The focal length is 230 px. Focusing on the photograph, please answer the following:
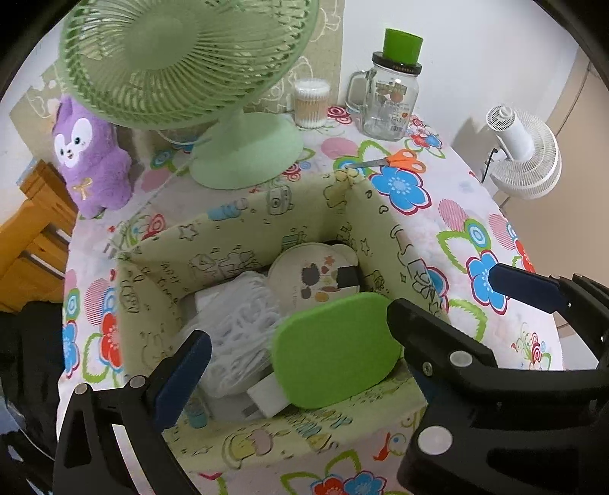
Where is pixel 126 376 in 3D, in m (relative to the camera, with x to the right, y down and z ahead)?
(-0.109, 0.067, 0.098)

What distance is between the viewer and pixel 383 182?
0.284 meters

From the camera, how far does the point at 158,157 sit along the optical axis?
1.049 feet

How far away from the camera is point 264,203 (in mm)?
149

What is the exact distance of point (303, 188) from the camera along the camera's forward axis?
0.499 ft

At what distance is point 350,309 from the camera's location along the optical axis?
0.142m

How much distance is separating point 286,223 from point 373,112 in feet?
0.836

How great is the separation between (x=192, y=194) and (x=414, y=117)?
0.437 metres

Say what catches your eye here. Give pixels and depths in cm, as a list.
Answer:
- pale yellow fabric box (244, 213): 14.9 cm

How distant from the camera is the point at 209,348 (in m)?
0.104

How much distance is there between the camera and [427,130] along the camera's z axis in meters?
0.351

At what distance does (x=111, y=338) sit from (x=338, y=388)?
261 mm

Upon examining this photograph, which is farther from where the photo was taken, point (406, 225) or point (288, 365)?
point (406, 225)

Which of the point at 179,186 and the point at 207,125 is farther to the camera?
the point at 207,125

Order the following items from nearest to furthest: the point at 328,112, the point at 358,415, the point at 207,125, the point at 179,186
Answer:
the point at 358,415 → the point at 179,186 → the point at 207,125 → the point at 328,112

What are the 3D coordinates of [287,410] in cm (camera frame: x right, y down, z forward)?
(-1.4, 10.5, 14.7)

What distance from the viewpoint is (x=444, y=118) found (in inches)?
18.68

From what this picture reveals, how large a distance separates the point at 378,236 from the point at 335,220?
4.7cm
